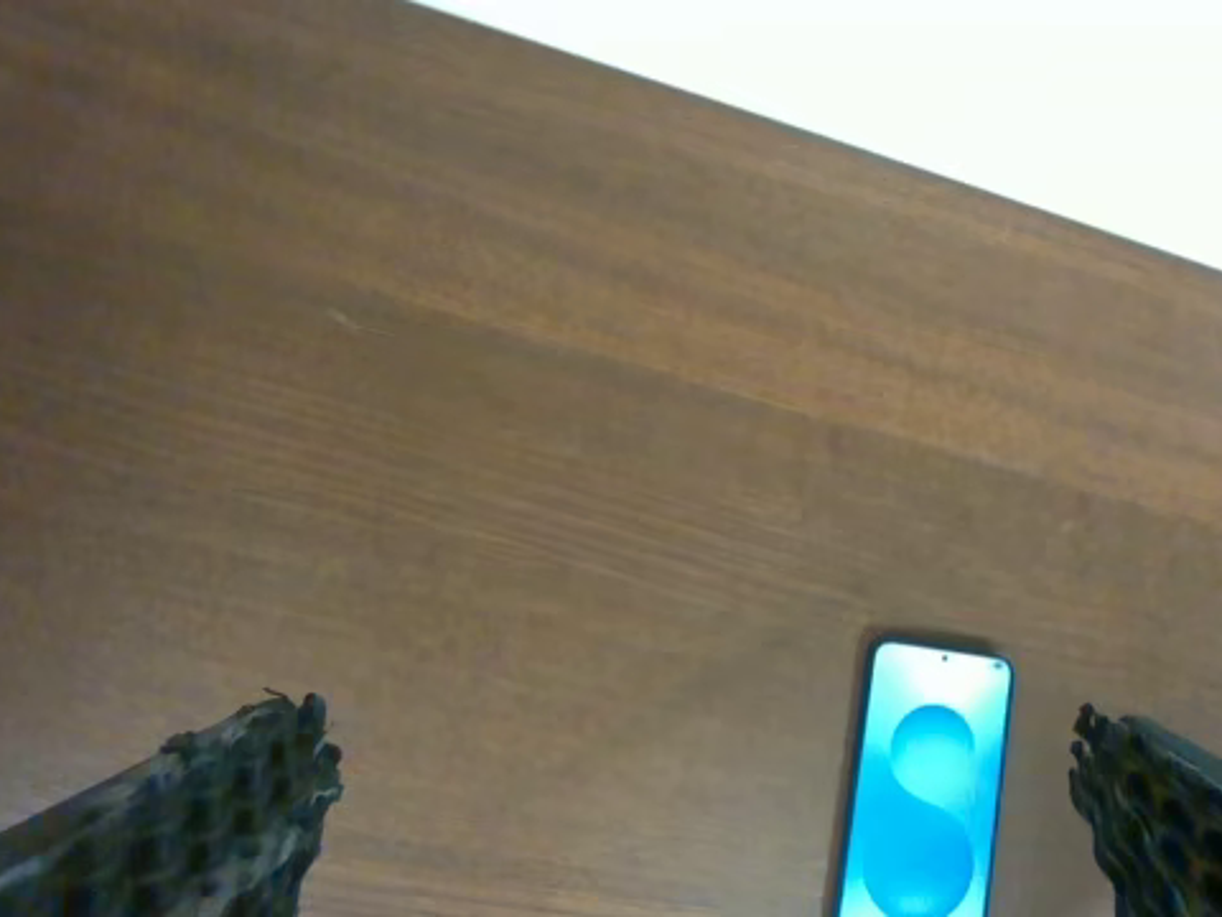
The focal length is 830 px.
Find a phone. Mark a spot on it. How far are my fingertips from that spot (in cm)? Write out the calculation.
Where the fingertips would meet: at (714, 753), depth: about 9.5 cm
Phone: at (938, 689), depth: about 41.0 cm
Forward = object depth - fingertip depth = 41.0 - 9.5 = 31.5 cm
Right of the fingertips: about 10.8 cm
Down from the fingertips: about 8.0 cm
Total distance = sqrt(forward^2 + right^2 + down^2) = sqrt(31.5^2 + 10.8^2 + 8.0^2) = 34.2 cm
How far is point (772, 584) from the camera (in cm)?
41.0
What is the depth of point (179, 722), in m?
0.353
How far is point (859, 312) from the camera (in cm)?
43.8
